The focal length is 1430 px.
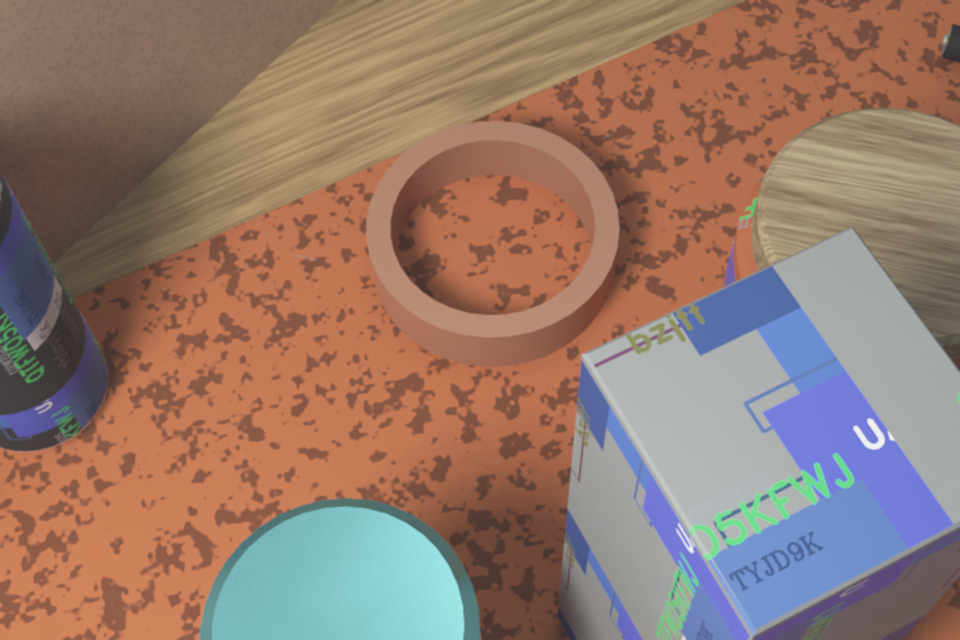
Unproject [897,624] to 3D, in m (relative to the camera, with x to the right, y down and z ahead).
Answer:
(0.107, 0.078, 0.367)

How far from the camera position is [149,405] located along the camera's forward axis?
52.6cm

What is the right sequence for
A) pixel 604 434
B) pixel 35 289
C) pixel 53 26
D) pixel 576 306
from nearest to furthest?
1. pixel 604 434
2. pixel 35 289
3. pixel 53 26
4. pixel 576 306

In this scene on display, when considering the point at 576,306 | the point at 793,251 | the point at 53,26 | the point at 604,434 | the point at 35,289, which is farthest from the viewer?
the point at 576,306

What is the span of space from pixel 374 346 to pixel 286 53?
144 mm

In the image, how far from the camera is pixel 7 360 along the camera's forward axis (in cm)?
45.7

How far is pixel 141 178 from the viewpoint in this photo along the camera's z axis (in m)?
0.570

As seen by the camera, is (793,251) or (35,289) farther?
(35,289)

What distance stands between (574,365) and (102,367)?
172mm

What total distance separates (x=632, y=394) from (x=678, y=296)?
24.4 centimetres

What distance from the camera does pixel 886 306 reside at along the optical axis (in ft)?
1.025

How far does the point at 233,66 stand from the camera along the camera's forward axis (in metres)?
0.577

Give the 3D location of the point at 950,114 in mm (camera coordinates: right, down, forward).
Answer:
(190, -83, 579)

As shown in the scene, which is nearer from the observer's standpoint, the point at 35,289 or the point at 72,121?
the point at 35,289

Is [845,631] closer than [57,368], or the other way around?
[845,631]

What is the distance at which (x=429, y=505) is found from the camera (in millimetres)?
506

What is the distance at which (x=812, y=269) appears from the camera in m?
0.317

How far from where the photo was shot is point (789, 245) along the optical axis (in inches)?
15.86

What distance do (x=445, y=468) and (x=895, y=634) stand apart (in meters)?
0.182

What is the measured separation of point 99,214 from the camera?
0.561 metres

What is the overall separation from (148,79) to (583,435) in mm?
273

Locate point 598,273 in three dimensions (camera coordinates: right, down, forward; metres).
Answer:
(0.043, -0.017, 0.521)

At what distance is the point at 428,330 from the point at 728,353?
223 mm
